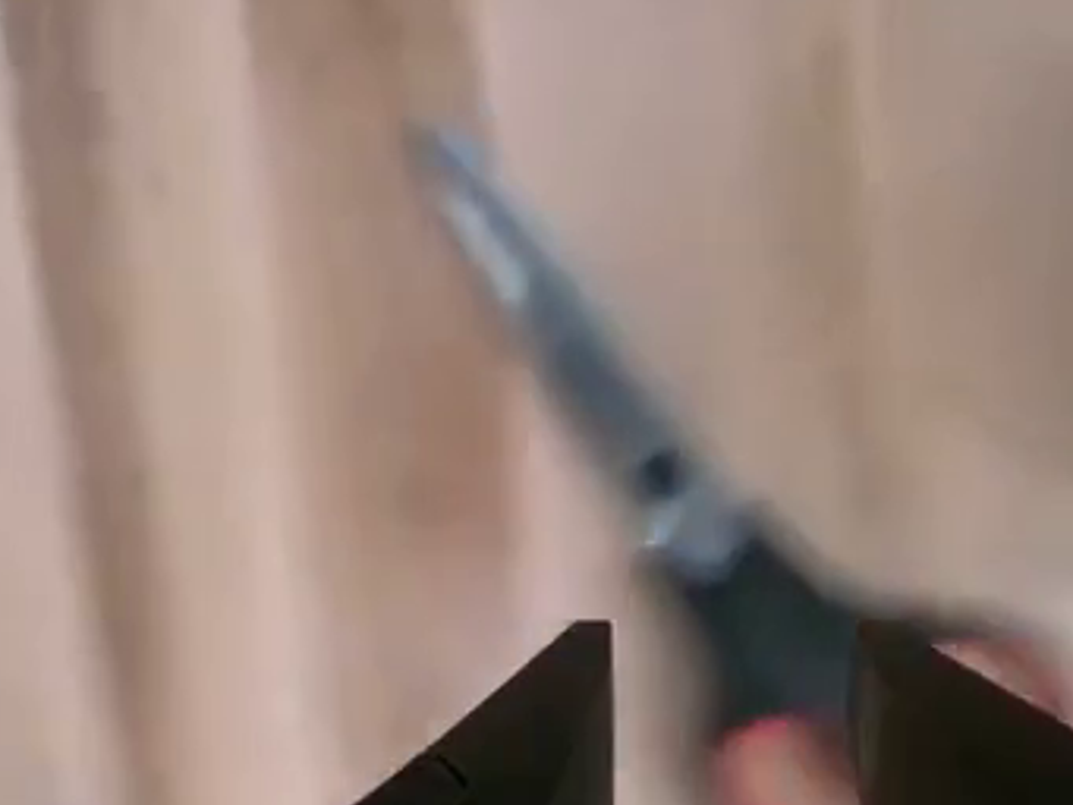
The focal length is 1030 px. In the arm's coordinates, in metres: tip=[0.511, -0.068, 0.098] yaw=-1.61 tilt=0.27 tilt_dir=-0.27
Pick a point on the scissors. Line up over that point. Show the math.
Scissors: pixel (772, 617)
Spot straight below the gripper: (671, 532)
Offset right in the image ≈ 0.020 m
Offset up in the image ≈ -0.016 m
Image right, in the arm's axes = (cos(yaw), sin(yaw)) = (cos(-1.61), sin(-1.61)) = (-0.039, -0.999)
Image up, in the arm's axes = (-sin(yaw), cos(yaw)) = (0.999, -0.039)
Move = offset right * image right + offset up * image up = 0.020 * (-0.039, -0.999) + (-0.016) * (0.999, -0.039) = (-0.017, -0.019) m
New position = tip + move = (0.511, -0.068) + (-0.017, -0.019) = (0.494, -0.087) m
Length of the move = sqrt((-0.017)^2 + (-0.019)^2) = 0.025 m
Lined up before moving (within 0.02 m)? 0.025 >= 0.02, so no
